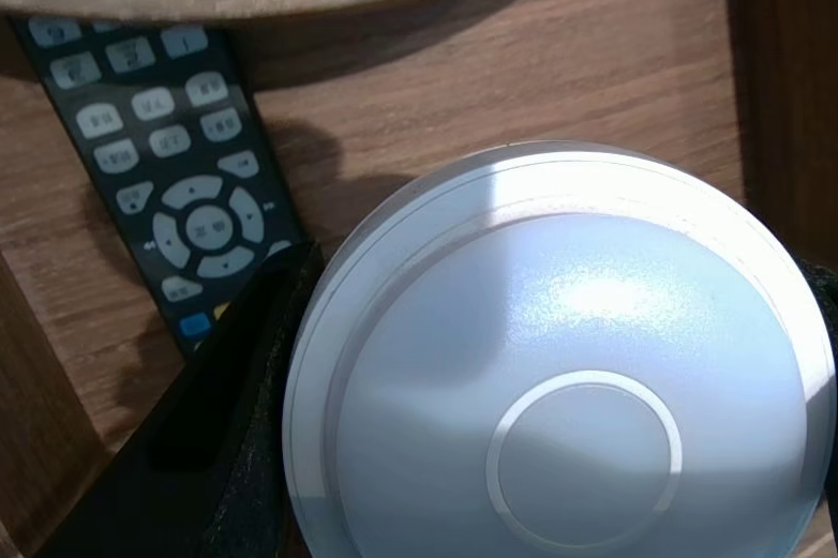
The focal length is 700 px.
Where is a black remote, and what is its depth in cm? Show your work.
Pixel: (164, 167)
Edge pixels: (97, 190), (253, 109)
Size in pixels = sqrt((253 - 97)^2 + (190 - 109)^2) = 176 px
Actual size ≈ 4.8 cm
Depth = focal length * actual size / size in pixels = 700 * 4.8 / 176 = 19.1 cm
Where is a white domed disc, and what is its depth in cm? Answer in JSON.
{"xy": [560, 403], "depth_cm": 8.6}
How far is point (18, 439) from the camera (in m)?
0.187
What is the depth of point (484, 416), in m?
0.086
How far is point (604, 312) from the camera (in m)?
0.084
